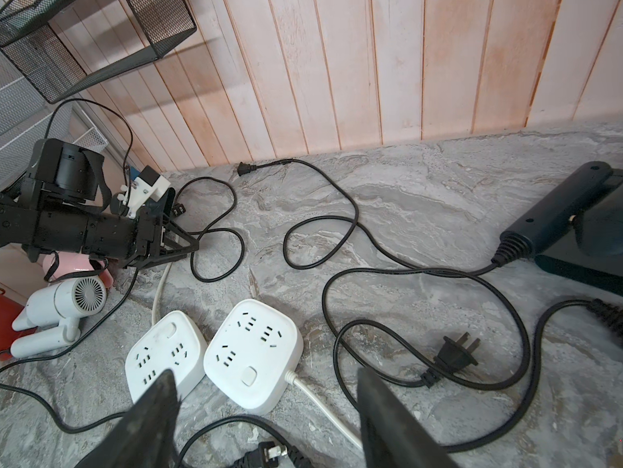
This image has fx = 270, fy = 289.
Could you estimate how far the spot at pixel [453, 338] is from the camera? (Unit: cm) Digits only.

29.3

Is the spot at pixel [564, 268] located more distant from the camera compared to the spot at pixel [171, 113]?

no

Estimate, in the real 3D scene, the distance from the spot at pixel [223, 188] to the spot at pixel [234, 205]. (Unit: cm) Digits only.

8.1

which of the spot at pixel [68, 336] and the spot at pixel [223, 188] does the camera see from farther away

spot at pixel [223, 188]

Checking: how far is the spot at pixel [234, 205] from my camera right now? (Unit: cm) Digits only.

51.9

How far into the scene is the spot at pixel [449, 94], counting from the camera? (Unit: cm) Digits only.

45.8

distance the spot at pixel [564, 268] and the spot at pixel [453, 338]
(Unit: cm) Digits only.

11.2

